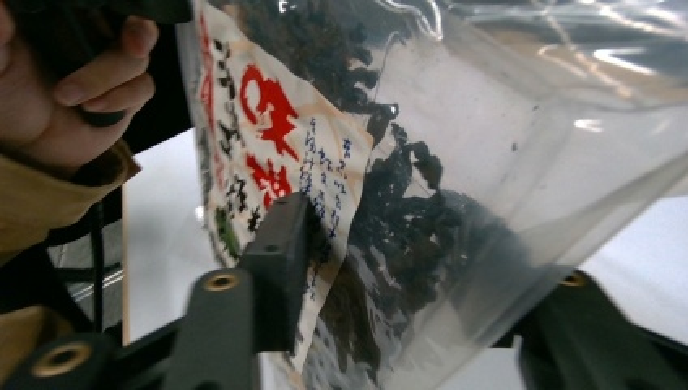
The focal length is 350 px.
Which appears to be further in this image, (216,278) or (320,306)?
(320,306)

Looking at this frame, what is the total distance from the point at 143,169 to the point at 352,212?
0.447 m

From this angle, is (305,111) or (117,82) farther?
(117,82)

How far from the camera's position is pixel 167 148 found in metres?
0.491

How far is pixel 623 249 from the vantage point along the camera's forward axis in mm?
225

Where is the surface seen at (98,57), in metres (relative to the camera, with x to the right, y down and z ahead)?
(-0.140, -0.078, 0.199)

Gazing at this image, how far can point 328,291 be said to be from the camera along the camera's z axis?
0.420 ft

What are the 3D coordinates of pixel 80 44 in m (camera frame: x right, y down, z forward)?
(-0.138, -0.079, 0.184)

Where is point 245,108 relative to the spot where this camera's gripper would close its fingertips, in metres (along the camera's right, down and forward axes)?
(-0.049, -0.042, 0.032)

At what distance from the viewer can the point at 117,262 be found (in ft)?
4.458

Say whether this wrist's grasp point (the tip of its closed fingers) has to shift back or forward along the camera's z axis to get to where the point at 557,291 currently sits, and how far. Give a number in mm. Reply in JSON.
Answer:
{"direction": "back", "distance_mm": 48}

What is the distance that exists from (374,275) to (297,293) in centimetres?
3.4

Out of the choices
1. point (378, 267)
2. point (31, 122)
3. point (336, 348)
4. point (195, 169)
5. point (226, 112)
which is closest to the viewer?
point (378, 267)

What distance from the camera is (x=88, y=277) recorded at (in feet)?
4.115

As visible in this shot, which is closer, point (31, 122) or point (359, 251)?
point (359, 251)

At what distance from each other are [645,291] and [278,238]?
0.782ft

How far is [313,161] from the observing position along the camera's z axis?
11.6 centimetres

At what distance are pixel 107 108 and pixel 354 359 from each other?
0.215 meters

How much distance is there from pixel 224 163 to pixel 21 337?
0.838 feet

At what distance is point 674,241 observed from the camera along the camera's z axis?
22.8 cm

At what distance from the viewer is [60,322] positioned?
13.86 inches

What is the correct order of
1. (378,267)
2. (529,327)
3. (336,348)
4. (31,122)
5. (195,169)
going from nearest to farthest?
(529,327) < (378,267) < (336,348) < (31,122) < (195,169)

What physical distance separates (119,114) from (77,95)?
0.039 meters

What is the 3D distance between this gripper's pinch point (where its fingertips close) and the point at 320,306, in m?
0.045

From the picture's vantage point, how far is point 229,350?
5.1 cm

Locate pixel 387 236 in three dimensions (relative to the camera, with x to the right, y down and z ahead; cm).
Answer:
(1.3, 1.2, 10.4)

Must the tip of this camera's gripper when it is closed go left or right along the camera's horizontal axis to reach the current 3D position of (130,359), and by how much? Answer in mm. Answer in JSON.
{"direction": "left", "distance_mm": 45}
